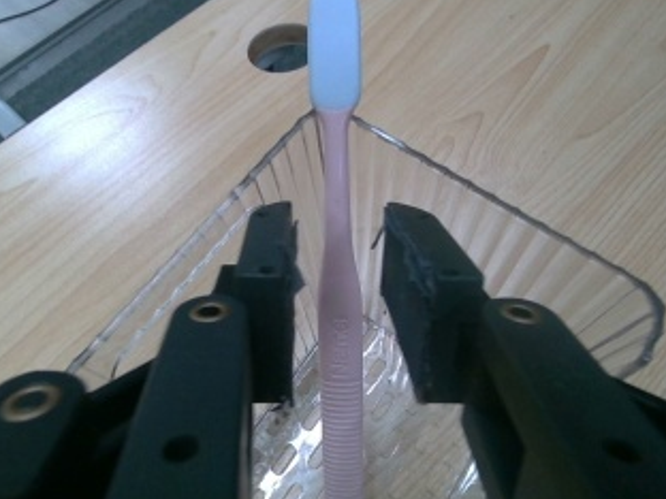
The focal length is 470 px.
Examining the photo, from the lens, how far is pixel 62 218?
24.8 centimetres

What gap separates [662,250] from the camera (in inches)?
8.58

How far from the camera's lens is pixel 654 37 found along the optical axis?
287 mm

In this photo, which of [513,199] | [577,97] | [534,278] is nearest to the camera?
[534,278]

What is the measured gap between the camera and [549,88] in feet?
0.891

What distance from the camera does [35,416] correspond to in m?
0.054

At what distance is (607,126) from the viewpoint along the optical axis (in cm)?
25.5

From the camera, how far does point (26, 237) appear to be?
0.798 ft

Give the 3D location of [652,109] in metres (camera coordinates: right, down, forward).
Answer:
(0.173, -0.076, 0.259)

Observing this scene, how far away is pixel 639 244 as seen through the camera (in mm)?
220

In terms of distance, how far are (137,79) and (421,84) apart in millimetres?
184

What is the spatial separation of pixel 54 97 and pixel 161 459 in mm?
1421

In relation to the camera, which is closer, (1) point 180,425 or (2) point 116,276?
(1) point 180,425

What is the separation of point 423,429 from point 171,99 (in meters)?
0.240

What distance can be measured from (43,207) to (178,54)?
0.447 ft

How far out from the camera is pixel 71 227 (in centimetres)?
24.5

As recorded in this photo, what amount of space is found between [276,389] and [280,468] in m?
0.116

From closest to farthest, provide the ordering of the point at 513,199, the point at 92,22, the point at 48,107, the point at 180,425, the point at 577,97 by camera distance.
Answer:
the point at 180,425 → the point at 513,199 → the point at 577,97 → the point at 48,107 → the point at 92,22

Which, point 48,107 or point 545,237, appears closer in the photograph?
point 545,237

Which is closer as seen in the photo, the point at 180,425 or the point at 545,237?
the point at 180,425

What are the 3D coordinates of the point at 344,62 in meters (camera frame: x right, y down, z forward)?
(0.002, -0.038, 0.094)

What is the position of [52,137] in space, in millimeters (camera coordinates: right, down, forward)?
(-175, -70, 279)

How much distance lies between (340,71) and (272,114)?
0.191 metres
